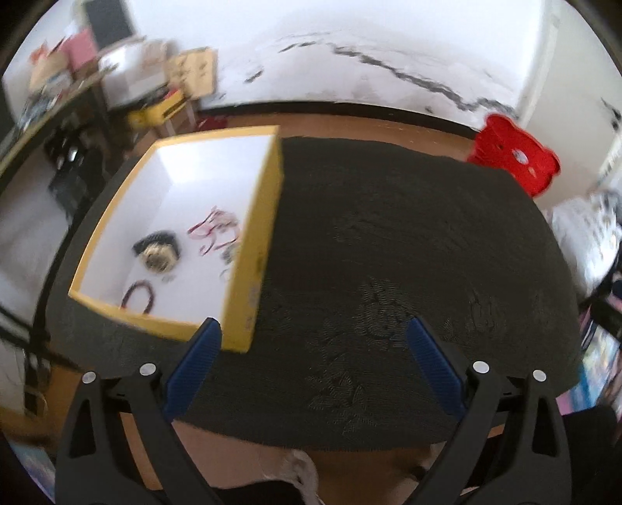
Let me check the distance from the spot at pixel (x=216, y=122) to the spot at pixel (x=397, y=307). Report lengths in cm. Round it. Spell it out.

One hundred fifty-six centimetres

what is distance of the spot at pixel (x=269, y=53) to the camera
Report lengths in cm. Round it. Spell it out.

One hundred eleven centimetres

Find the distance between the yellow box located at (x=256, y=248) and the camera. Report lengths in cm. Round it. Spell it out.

Twenty-eight centimetres

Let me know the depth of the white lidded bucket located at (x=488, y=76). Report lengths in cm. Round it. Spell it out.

Not in the image

